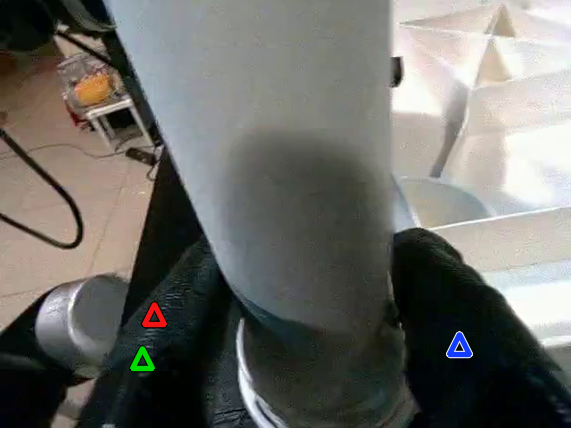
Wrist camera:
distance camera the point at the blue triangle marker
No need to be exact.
72 millimetres
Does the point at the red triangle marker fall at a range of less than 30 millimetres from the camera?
no
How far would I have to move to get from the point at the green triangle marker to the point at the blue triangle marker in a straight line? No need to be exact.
62 millimetres
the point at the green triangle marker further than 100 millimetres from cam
no
